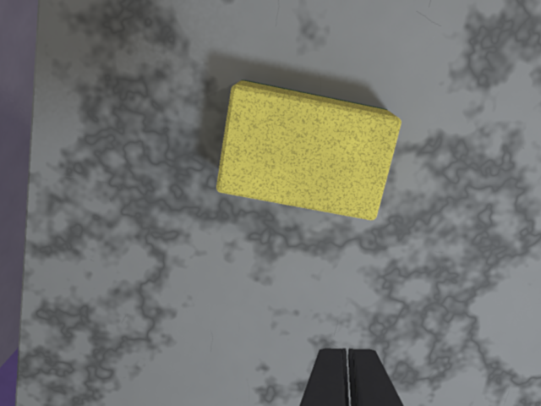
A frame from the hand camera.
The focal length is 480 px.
L/R of the sponge at (306, 150) w.r.t. gripper: Left.
the point at (482, 226) distance from fingertips: 219 mm.
tool tip to the point at (355, 193) along axis: 140 mm.
lateral move to align with the point at (355, 193): 14 mm to the right.
estimated depth of the sponge at (306, 150): 269 mm.
L/R of the point at (157, 81) w.r.t. gripper: Left.
TCP approach distance the point at (157, 81): 190 mm.
